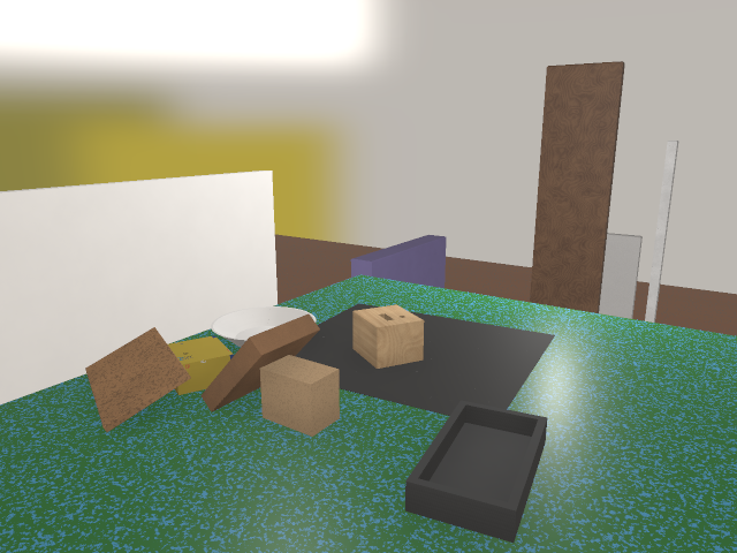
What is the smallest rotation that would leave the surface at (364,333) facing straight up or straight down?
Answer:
~90 deg
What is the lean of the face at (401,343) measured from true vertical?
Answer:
~0 deg
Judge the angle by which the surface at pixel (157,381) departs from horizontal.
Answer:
~24 deg
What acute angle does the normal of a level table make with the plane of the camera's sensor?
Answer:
~14 deg
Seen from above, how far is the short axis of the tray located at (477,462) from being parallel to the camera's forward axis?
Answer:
~65 deg
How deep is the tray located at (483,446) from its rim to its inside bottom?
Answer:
~0.7 in
